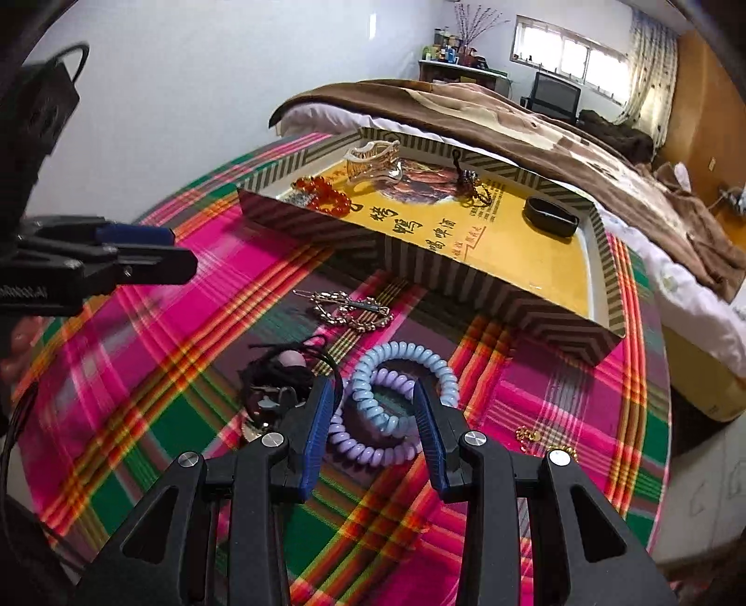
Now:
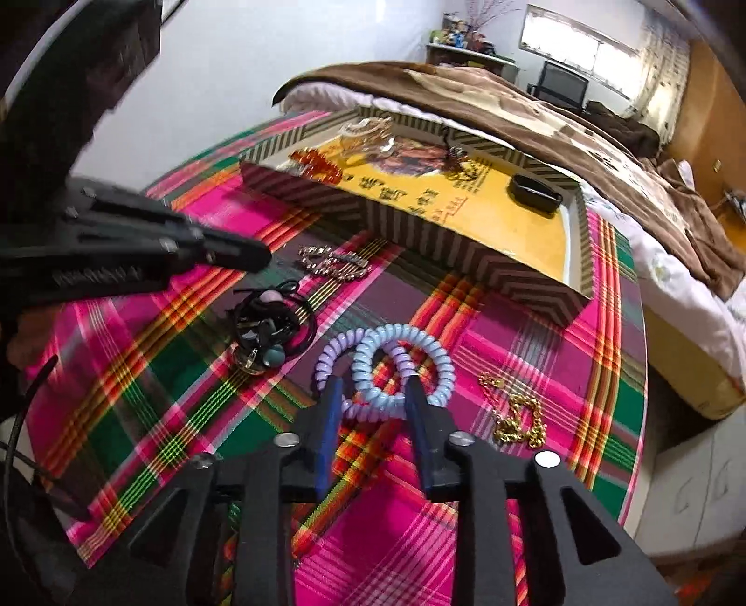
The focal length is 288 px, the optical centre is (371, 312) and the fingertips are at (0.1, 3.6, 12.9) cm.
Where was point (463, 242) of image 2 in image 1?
[486, 278]
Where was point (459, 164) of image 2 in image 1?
[474, 189]
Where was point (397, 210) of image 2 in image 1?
[413, 246]
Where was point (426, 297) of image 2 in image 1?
[455, 346]
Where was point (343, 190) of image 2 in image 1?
[354, 224]
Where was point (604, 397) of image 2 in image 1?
[633, 433]
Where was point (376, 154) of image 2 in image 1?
[384, 180]
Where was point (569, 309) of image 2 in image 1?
[600, 348]
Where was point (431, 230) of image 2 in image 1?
[453, 267]
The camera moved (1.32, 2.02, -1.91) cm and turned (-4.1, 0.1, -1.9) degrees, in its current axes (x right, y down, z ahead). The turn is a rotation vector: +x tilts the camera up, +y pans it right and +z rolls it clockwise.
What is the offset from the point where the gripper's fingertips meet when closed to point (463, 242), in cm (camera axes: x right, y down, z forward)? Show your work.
Same point in image 1: (486, 278)
Lens distortion: too large to triangulate
Depth ≈ 17.4 cm
Right of the camera ≈ 5.9 cm
Down from the camera ≈ -4.5 cm
Offset = (right, down, depth) - fingertips = (5.9, -4.5, 17.4) - (0.1, 3.6, 12.9) = (5.8, -8.1, 4.5) cm
Between the fingers? no
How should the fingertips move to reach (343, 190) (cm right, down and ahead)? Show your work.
Same point in image 1: (354, 224)
Lens distortion: too large to triangulate
Depth ≈ 19.5 cm
Right of the camera ≈ -2.0 cm
Down from the camera ≈ -8.9 cm
Offset = (right, down, depth) - fingertips = (-2.0, -8.9, 19.5) - (0.1, 3.6, 12.9) = (-2.1, -12.5, 6.6) cm
Between the fingers? no
